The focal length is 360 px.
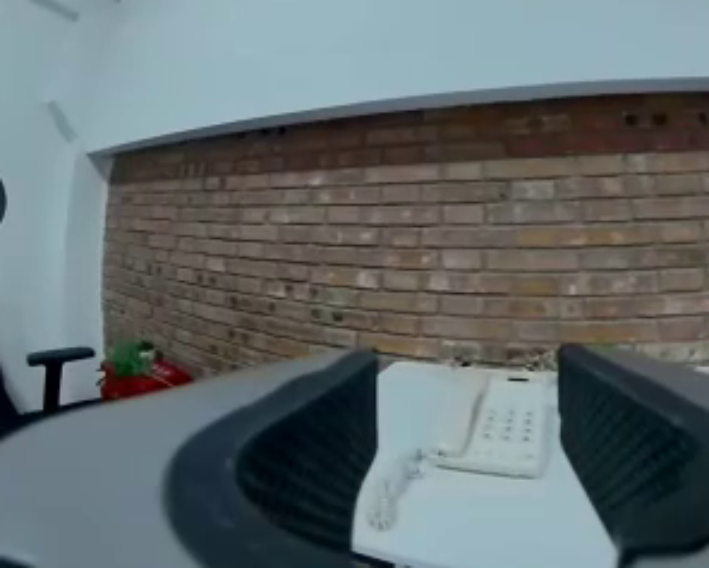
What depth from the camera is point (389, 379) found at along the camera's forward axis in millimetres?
856

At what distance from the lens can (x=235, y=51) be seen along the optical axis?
1.06 metres

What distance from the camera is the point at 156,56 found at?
4.322 feet

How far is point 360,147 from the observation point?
1.00 metres

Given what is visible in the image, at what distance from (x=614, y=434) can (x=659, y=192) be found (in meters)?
0.86

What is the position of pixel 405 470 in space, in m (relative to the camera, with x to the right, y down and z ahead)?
(0.057, 0.253, 0.490)

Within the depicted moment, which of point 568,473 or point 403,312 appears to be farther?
point 403,312

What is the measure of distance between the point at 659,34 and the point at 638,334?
0.70 m

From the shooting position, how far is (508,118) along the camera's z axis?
30.60 inches

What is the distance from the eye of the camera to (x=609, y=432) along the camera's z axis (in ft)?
0.23

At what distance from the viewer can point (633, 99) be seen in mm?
609

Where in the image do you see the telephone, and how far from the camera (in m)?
(489, 425), 0.529 m

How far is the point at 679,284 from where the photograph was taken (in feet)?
2.04

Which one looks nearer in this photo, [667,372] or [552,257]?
[667,372]

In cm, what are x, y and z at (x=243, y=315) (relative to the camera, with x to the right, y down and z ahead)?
(-36.7, 10.8, 127.0)

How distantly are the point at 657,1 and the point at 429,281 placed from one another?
2.929 ft

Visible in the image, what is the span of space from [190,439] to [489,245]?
86.0cm

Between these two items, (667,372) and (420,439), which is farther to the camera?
(420,439)
